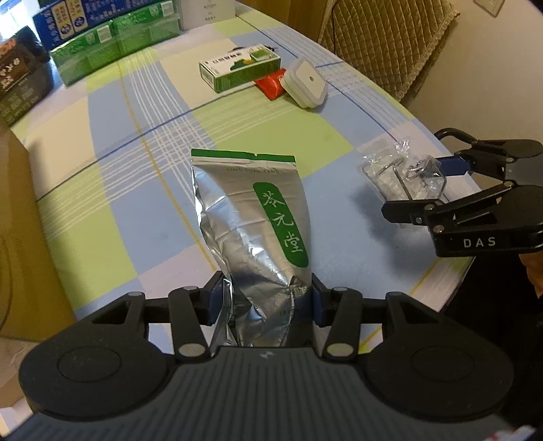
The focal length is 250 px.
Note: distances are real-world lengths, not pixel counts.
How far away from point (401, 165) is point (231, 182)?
0.442 feet

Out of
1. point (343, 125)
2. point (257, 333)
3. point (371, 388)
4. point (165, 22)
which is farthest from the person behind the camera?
point (165, 22)

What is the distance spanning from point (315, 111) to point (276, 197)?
0.233 meters

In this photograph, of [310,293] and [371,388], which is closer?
[371,388]

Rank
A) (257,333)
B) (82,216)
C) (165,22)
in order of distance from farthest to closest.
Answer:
(165,22) > (82,216) > (257,333)

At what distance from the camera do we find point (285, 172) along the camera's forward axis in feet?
0.564

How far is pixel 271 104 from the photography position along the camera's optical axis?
0.329 metres

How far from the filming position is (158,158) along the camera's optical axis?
27.8 centimetres

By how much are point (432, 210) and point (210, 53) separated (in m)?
0.432

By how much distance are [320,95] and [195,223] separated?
236 mm

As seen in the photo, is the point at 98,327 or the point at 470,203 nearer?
the point at 98,327

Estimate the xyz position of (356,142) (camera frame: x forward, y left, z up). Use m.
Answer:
(0.311, -0.119, 0.097)

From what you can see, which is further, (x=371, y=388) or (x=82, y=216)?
(x=82, y=216)

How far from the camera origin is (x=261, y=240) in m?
0.128

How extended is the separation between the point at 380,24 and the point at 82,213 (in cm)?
92.2

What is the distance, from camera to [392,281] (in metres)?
0.233

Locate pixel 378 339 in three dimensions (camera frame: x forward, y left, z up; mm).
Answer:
(207, -108, -119)

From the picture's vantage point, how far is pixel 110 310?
0.246ft

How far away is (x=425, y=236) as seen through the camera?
258 millimetres

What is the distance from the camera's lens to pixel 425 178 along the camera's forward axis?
186mm

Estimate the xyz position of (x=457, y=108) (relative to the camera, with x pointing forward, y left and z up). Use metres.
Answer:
(0.604, -0.631, 0.357)

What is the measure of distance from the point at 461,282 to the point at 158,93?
0.490 meters

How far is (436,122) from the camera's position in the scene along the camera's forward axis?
0.710 metres
